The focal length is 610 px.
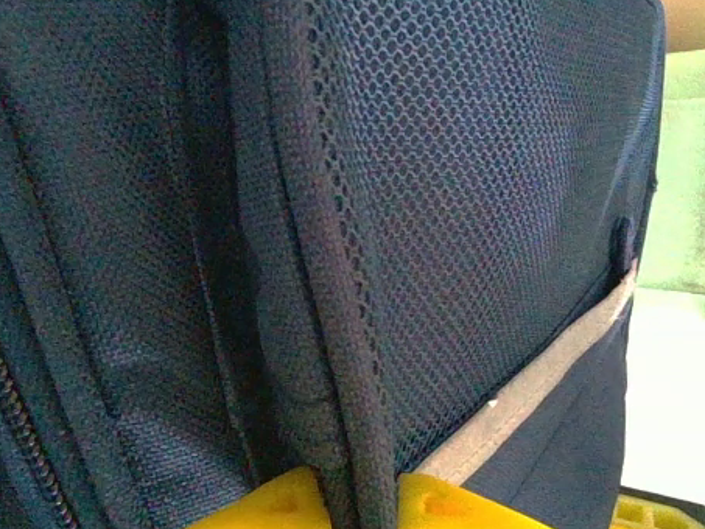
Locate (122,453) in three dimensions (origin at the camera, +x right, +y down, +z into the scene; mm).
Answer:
(-36, 30, 95)

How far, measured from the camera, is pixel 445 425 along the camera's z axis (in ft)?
0.38

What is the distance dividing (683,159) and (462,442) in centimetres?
46.4

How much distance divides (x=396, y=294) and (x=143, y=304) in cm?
4.0

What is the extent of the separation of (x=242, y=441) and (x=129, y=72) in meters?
0.06

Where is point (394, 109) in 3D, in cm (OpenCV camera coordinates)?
(0.6, -2.4, 9.5)

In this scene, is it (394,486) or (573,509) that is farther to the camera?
(573,509)

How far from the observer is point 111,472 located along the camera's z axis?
0.10 m

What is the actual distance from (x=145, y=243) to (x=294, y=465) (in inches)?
1.59

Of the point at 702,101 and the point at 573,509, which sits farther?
the point at 702,101

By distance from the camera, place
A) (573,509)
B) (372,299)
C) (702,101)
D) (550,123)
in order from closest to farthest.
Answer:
(372,299), (550,123), (573,509), (702,101)

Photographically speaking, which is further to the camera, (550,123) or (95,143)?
(550,123)

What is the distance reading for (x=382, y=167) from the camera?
0.10 meters

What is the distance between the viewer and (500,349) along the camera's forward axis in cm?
13.0

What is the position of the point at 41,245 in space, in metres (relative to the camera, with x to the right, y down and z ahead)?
(-0.042, -0.003, 0.084)

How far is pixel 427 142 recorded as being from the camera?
0.334ft

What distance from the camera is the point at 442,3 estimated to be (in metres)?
0.10

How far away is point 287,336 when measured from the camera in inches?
3.19

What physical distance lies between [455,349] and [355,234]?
4.6cm

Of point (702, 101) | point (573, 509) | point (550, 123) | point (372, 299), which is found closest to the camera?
point (372, 299)

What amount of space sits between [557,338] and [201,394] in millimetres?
97

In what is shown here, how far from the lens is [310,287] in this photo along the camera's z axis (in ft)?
0.26

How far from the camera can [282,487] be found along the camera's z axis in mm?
83
